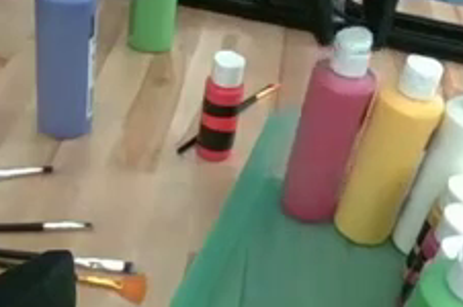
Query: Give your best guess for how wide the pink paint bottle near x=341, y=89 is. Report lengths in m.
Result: 0.043 metres.
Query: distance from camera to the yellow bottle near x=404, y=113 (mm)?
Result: 472 millimetres.
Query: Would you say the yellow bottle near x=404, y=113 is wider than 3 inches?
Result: Nope.
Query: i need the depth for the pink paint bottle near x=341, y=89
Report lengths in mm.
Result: 476 millimetres.
